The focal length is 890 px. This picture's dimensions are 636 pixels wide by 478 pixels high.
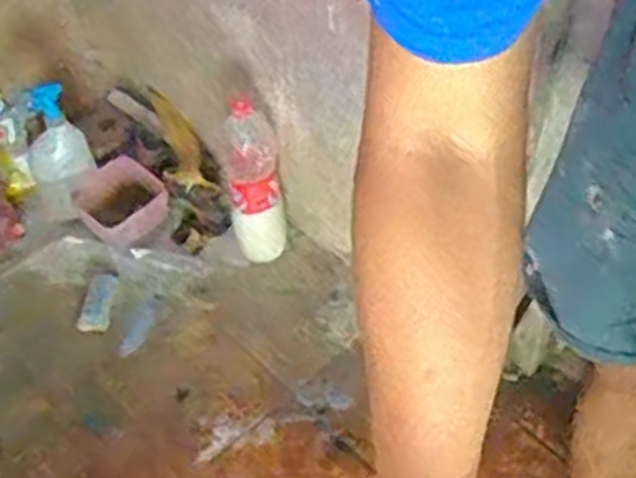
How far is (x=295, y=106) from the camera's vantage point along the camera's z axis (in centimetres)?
131.0

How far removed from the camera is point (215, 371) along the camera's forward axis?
4.606 ft

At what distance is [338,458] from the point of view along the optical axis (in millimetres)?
1200

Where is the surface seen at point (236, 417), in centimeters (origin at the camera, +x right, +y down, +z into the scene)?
(-11.9, 26.1, 131.6)

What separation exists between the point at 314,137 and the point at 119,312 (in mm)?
409

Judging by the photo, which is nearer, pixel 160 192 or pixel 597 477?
pixel 597 477

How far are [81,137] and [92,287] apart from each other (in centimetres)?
24.1

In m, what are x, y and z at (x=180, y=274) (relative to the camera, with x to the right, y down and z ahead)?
(-0.218, 0.056, 1.437)

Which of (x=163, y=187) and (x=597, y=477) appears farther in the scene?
(x=163, y=187)

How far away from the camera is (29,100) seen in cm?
135.2

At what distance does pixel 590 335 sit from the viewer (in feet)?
2.291

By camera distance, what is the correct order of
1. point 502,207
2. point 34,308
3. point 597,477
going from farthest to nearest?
point 34,308 > point 597,477 > point 502,207

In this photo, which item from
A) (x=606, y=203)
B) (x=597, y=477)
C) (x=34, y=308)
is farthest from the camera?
(x=34, y=308)

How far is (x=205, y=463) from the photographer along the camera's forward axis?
1.235m

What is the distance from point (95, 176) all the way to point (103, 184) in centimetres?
2.0

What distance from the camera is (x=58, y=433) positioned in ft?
4.134

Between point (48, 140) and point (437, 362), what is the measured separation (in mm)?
1144

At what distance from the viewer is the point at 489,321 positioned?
43.8 centimetres

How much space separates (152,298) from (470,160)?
1.051 meters

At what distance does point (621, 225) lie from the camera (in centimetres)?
64.0

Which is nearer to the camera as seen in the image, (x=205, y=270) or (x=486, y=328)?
(x=486, y=328)

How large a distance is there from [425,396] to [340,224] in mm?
995

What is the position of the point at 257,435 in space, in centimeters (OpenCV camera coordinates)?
(-8.3, 27.1, 124.6)
